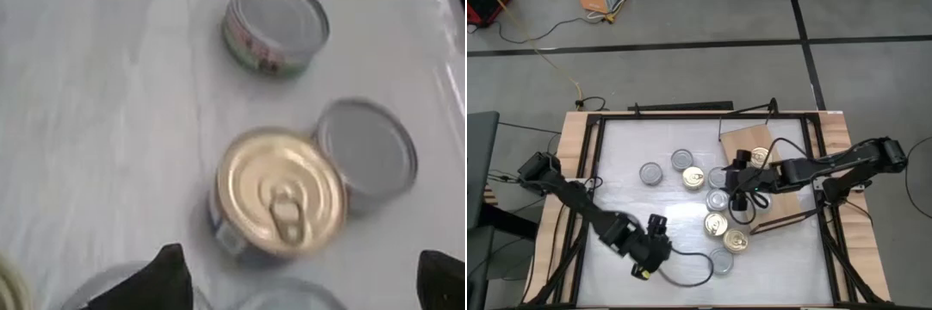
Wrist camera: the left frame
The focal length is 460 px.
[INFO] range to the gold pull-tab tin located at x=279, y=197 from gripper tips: 17.0 centimetres
